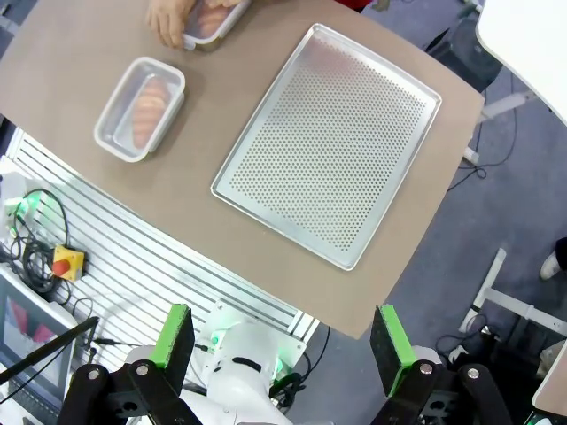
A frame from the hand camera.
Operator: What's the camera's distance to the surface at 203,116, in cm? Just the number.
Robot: 58.4
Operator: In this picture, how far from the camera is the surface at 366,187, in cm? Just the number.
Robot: 59.1
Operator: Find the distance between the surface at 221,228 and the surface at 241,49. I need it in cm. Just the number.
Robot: 36.1
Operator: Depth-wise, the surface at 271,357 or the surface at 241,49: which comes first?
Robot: surface at 241,49
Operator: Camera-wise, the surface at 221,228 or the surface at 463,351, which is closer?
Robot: surface at 221,228
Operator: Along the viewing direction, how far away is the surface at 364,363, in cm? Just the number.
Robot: 149.4
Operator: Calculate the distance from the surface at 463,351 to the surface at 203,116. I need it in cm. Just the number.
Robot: 169.1
